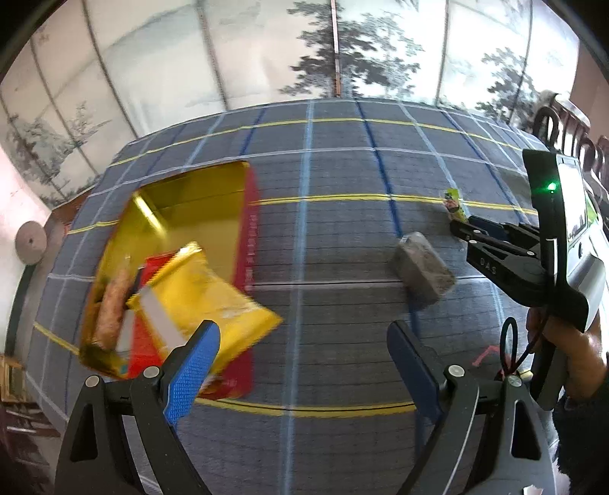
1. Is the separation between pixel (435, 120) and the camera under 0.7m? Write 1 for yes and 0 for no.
1
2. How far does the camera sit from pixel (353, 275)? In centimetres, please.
20.9cm
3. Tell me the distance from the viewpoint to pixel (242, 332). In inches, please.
4.8in
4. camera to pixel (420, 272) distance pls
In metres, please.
0.168m
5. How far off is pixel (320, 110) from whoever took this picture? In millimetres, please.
403mm
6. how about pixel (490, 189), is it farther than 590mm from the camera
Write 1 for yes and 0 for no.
0
